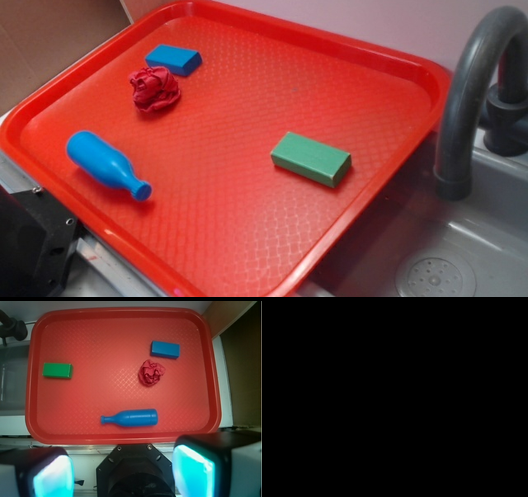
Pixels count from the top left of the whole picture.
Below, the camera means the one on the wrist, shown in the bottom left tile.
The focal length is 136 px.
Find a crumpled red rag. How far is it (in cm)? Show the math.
Position in the image: (151, 372)
Edge pixels: (143, 384), (157, 362)
Apparent size = sqrt((157 - 143)^2 + (384 - 362)^2) = 26 px
Actual size ≈ 5.2 cm
Depth = focal length * actual size / apparent size = 136 * 5.2 / 26 = 27.2 cm
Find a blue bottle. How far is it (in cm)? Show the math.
Position in the image: (131, 417)
Edge pixels: (100, 420), (157, 416)
Apparent size = sqrt((157 - 100)^2 + (420 - 416)^2) = 57 px
Actual size ≈ 11.1 cm
Depth = focal length * actual size / apparent size = 136 * 11.1 / 57 = 26.5 cm
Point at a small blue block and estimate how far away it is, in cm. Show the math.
Position in the image: (165, 349)
Edge pixels: (151, 347), (180, 351)
Apparent size = sqrt((180 - 151)^2 + (351 - 347)^2) = 29 px
Actual size ≈ 6.3 cm
Depth = focal length * actual size / apparent size = 136 * 6.3 / 29 = 29.5 cm
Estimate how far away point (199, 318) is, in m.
0.29
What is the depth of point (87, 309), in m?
0.29
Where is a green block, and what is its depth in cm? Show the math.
Position in the image: (58, 369)
Edge pixels: (43, 369), (72, 371)
Apparent size = sqrt((72 - 43)^2 + (371 - 369)^2) = 29 px
Actual size ≈ 6.3 cm
Depth = focal length * actual size / apparent size = 136 * 6.3 / 29 = 29.5 cm
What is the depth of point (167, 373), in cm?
29.3
